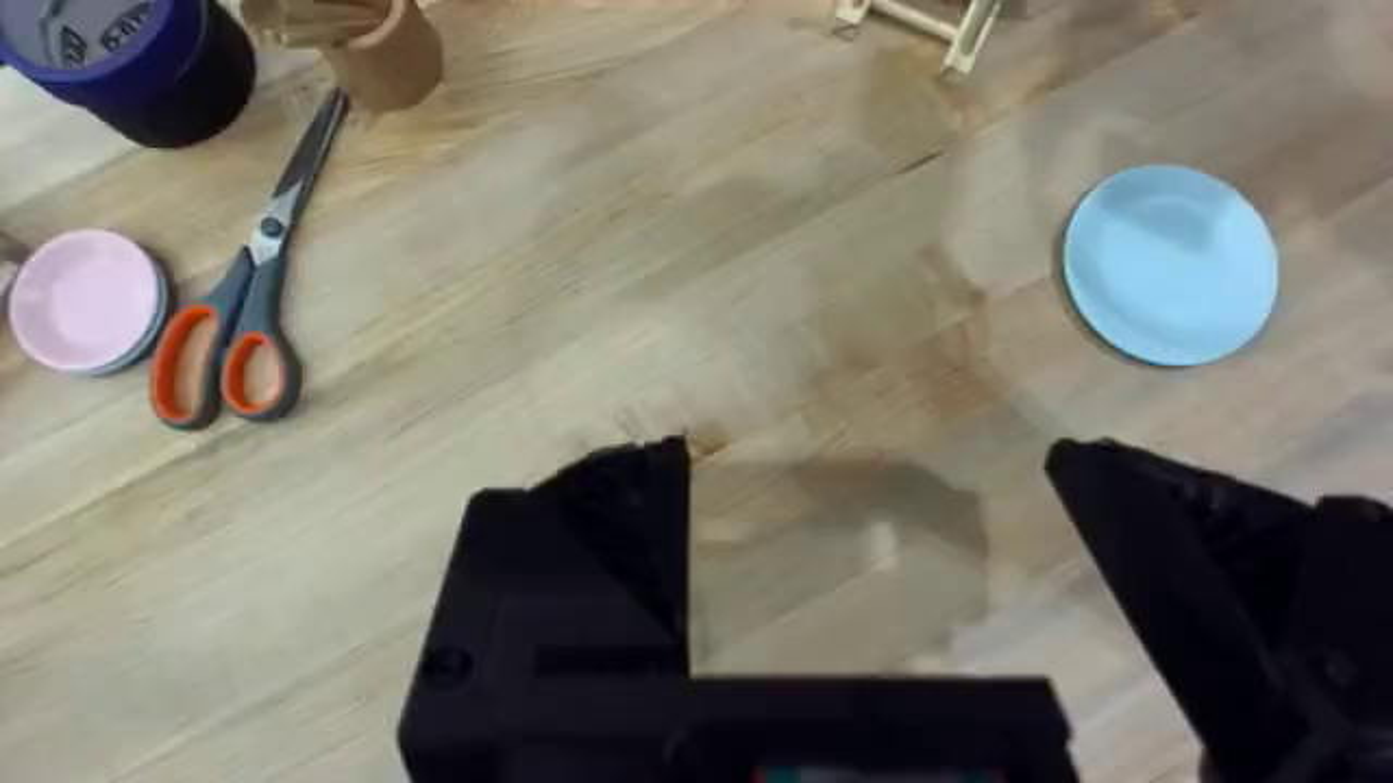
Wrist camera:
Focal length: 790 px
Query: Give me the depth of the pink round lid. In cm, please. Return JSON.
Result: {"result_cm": 43.7}
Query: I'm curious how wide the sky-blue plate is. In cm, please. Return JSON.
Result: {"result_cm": 11.5}
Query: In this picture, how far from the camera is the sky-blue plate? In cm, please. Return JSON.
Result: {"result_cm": 43.8}
